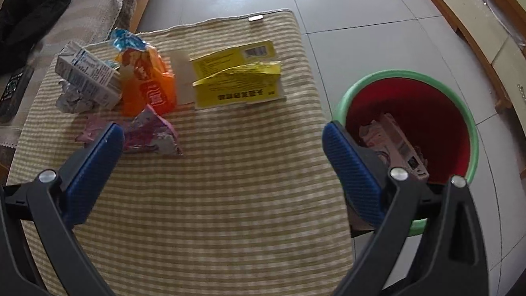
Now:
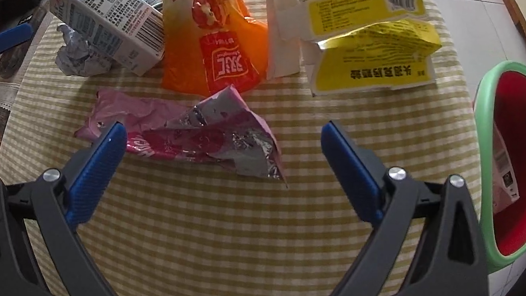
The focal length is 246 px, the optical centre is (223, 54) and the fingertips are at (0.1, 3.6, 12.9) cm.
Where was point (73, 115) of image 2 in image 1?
[69, 137]
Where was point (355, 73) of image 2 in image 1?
[221, 96]
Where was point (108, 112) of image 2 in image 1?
[94, 128]
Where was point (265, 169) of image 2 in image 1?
[174, 149]
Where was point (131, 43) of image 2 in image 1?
[104, 90]
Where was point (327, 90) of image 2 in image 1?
[204, 107]
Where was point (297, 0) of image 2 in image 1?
[188, 61]
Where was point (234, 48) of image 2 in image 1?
[157, 89]
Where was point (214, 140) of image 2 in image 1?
[148, 137]
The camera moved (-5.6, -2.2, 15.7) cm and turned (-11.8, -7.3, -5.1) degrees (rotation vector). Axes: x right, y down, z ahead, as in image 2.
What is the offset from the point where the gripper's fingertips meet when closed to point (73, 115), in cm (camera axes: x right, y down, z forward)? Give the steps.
In image 1: (69, 137)
Lens distortion: too large to triangulate
Depth ≈ 22.1 cm
Right of the camera ≈ -15.9 cm
Down from the camera ≈ 6.5 cm
Offset = (right, down, depth) - fingertips = (-15.9, 6.5, 22.1) - (0.1, 3.6, 12.9) = (-16.0, 2.9, 9.2) cm
Between the fingers? no
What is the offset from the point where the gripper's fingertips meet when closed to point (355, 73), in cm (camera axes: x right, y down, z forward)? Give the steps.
In image 1: (221, 96)
Lens distortion: too large to triangulate
Depth ≈ 15.2 cm
Right of the camera ≈ 9.1 cm
Down from the camera ≈ 1.3 cm
Offset = (right, down, depth) - fingertips = (9.1, 1.3, 15.2) - (0.1, 3.6, 12.9) = (9.0, -2.3, 2.3) cm
Between the fingers? no
